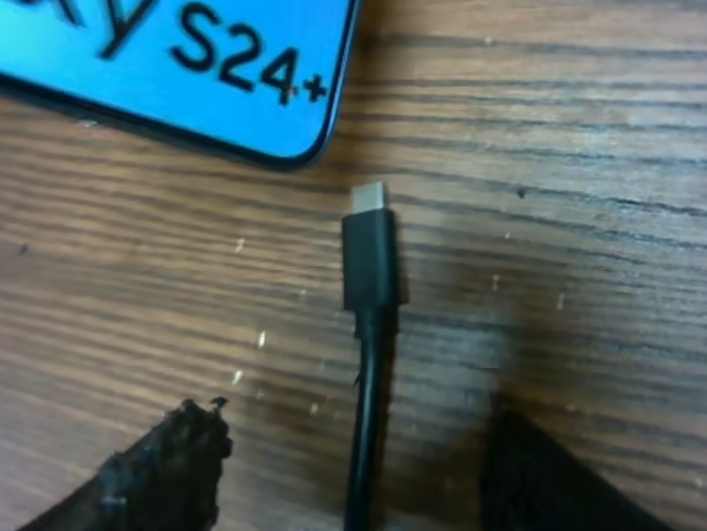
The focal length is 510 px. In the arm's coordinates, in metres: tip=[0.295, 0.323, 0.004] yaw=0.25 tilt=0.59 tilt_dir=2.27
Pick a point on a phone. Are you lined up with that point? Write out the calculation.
Phone: pixel (100, 32)
Spot straight below the gripper: (374, 420)
Error right in the picture ≈ -0.019 m
Error up in the picture ≈ 0.056 m
Picture right, in the arm's axes = (cos(yaw), sin(yaw)) = (cos(0.25), sin(0.25)) = (0.969, 0.247)
Picture up, in the arm's axes = (-sin(yaw), cos(yaw)) = (-0.247, 0.969)
Move = error right * picture right + error up * picture up = -0.019 * (0.969, 0.247) + 0.056 * (-0.247, 0.969) = (-0.032, 0.050) m
Target = tip + move = (0.295, 0.323) + (-0.032, 0.050) = (0.263, 0.373) m
Length of the move = sqrt((-0.032)^2 + 0.050^2) = 0.059 m
Lined up (within 0.02 m)? 0.059 >= 0.02, so no
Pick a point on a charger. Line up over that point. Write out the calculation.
Charger: pixel (365, 365)
Spot straight below the gripper: (374, 420)
Error right in the picture ≈ -0.002 m
Error up in the picture ≈ 0.011 m
Picture right, in the arm's axes = (cos(yaw), sin(yaw)) = (cos(0.25), sin(0.25)) = (0.969, 0.247)
Picture up, in the arm's axes = (-sin(yaw), cos(yaw)) = (-0.247, 0.969)
Move = error right * picture right + error up * picture up = -0.002 * (0.969, 0.247) + 0.011 * (-0.247, 0.969) = (-0.005, 0.010) m
Target = tip + move = (0.295, 0.323) + (-0.005, 0.010) = (0.290, 0.333) m
Length of the move = sqrt((-0.005)^2 + 0.010^2) = 0.011 m
Lined up before moving (within 0.02 m)? 0.011 < 0.02, so yes
